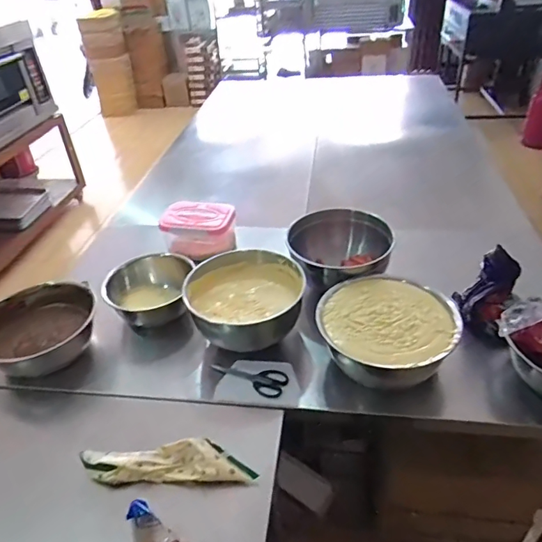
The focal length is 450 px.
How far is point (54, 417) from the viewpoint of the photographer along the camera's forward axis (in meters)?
1.084

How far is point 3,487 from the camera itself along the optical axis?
100.6 centimetres

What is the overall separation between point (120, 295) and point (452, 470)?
3.367 feet

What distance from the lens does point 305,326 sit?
46.27 inches

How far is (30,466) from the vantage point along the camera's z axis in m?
1.021

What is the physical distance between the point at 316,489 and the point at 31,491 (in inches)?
28.89

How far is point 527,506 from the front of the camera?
3.961 ft

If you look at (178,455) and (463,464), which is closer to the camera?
(178,455)

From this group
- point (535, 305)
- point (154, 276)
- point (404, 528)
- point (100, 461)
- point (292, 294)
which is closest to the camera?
point (100, 461)

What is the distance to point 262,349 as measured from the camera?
106.1 cm

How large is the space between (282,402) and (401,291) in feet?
1.226

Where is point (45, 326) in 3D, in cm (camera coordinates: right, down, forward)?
(-58.4, 14.5, 117.2)

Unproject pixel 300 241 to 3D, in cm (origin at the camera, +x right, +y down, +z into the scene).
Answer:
(8.8, -8.8, 134.1)

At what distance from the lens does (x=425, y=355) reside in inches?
35.98

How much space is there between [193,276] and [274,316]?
0.235 meters

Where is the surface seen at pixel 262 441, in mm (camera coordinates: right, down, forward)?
(-17, 341, 904)

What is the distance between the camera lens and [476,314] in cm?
108.0

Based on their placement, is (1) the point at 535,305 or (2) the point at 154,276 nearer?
(1) the point at 535,305

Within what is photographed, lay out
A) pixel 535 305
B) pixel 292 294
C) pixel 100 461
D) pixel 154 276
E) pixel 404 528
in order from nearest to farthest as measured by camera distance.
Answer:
1. pixel 100 461
2. pixel 535 305
3. pixel 292 294
4. pixel 154 276
5. pixel 404 528

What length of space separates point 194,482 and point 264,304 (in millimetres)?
428

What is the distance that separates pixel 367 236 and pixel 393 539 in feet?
3.269

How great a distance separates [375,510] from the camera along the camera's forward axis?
147.7 cm

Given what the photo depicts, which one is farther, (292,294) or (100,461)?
(292,294)
